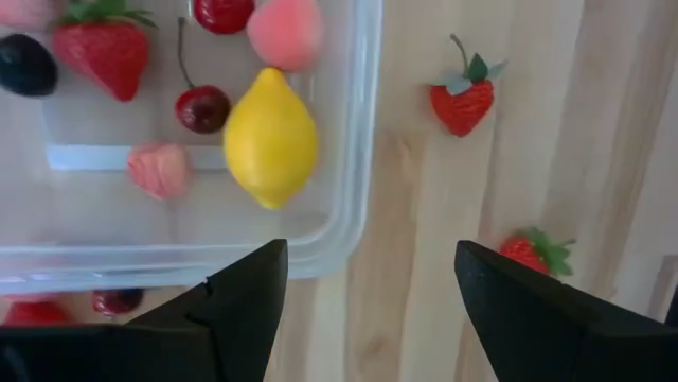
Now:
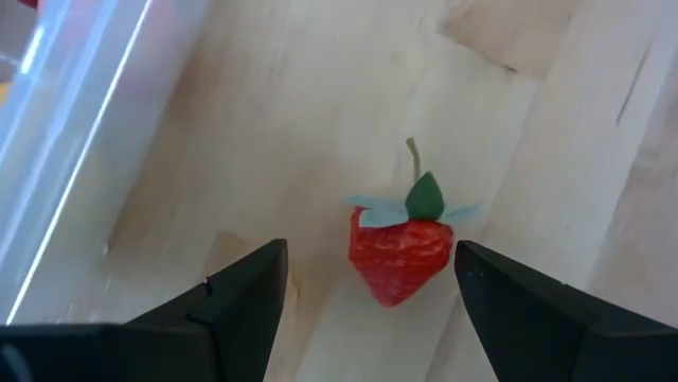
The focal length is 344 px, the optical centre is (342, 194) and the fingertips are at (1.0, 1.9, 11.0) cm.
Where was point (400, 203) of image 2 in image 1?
[460, 78]
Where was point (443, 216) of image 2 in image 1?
[488, 76]
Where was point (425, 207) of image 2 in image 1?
[478, 74]
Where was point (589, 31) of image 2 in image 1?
out of view
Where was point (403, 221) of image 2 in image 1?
[469, 86]
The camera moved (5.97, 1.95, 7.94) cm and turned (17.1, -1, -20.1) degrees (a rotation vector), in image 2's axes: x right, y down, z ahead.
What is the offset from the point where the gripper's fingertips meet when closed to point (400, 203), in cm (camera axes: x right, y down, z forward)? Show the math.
Match in image 1: (460, 78)
Lens distortion: small
With the camera's turn undone = (460, 78) rotated by (-17.1, 1, 20.1) degrees = (477, 229)
Parallax in x = 477 - 400 = 77 px
Pixels from centre = 477 - 342 = 135 px
Depth = (focal length · move right - pixels from centre · move ahead) / parallax = (344 · 5.97 - 135 · 7.94) / 77 = (2053.68 - 1071.9) / 77 = 981.78 / 77 = 12.8 cm
Right of the camera = (x - centre x) · depth / focal length = (400 - 342) · 12.8 / 344 = 2.2 cm
Down from the camera = (y - centre y) · depth / focal length = (203 - 194) · 12.8 / 344 = 0.3 cm
From the fingertips = (right, down, depth) - fingertips = (2.2, 0.3, 12.8) - (1.0, 1.9, 11.0) = (1.2, -1.6, 1.8) cm
Between the fingers? no
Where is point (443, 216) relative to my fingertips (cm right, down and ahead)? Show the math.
Match in image 1: (488, 76)
Lens distortion: small
With the camera's turn undone = (488, 76) rotated by (-17.1, 1, 20.1) degrees = (503, 236)
Parallax in x = 503 - 443 = 60 px
Pixels from centre = 503 - 342 = 161 px
Depth = (focal length · move right - pixels from centre · move ahead) / parallax = (344 · 5.97 - 161 · 7.94) / 60 = (2053.68 - 1278.34) / 60 = 775.34 / 60 = 12.9 cm
Right of the camera = (x - centre x) · depth / focal length = (443 - 342) · 12.9 / 344 = 3.8 cm
Down from the camera = (y - centre y) · depth / focal length = (216 - 194) · 12.9 / 344 = 0.8 cm
From the fingertips = (right, down, depth) - fingertips = (3.8, 0.8, 12.9) - (1.0, 1.9, 11.0) = (2.8, -1.1, 1.9) cm
Between the fingers? no
